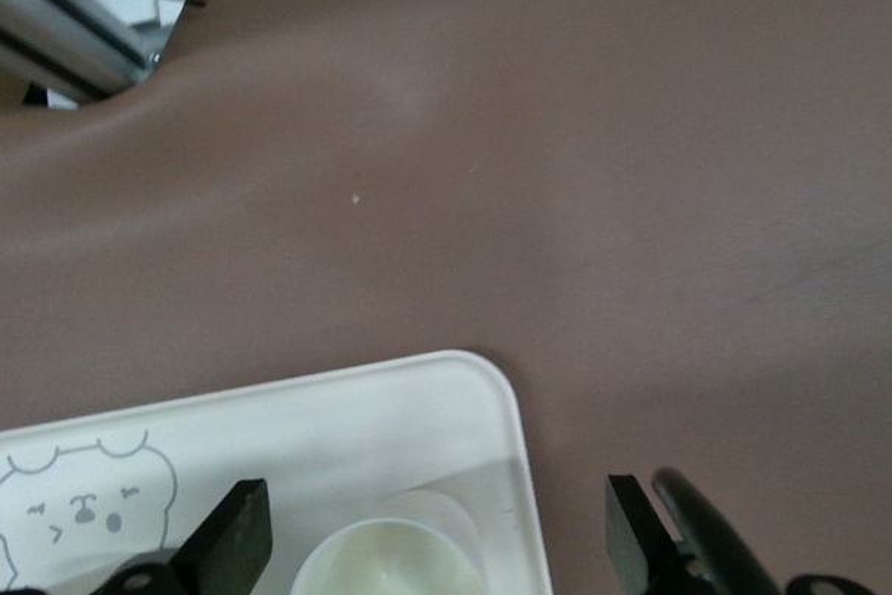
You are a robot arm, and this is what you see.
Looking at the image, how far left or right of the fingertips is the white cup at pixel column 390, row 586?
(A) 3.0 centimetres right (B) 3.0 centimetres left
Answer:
(B) 3.0 centimetres left
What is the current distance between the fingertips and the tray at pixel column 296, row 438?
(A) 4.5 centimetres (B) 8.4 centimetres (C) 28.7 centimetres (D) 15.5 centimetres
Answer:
(D) 15.5 centimetres
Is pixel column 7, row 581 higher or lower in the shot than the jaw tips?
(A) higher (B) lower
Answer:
(B) lower
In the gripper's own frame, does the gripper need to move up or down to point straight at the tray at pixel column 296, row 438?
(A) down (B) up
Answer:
(A) down
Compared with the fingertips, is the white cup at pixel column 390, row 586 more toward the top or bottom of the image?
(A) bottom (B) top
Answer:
(A) bottom
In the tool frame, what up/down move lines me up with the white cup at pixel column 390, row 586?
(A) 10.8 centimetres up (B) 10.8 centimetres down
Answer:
(B) 10.8 centimetres down
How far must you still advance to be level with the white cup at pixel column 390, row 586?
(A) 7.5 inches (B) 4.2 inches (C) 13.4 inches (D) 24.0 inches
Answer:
(B) 4.2 inches
